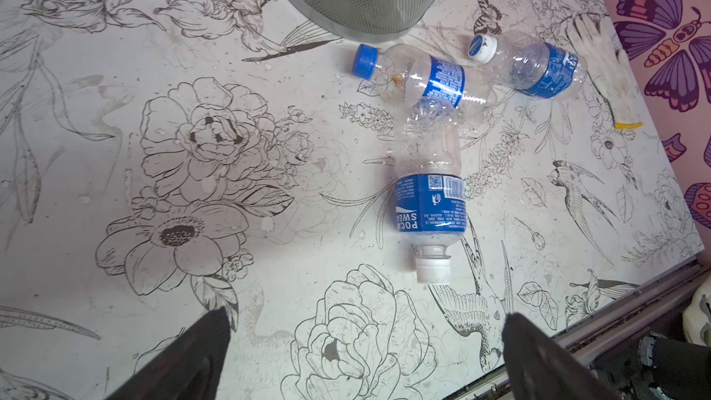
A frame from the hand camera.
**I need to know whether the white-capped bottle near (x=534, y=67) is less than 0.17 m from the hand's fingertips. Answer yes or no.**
No.

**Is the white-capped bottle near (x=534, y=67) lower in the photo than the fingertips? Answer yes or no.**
No.

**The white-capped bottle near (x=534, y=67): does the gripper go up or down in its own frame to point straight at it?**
Up.

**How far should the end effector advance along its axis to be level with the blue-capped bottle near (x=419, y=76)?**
About 9.2 in.

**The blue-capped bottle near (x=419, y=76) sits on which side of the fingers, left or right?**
Right.

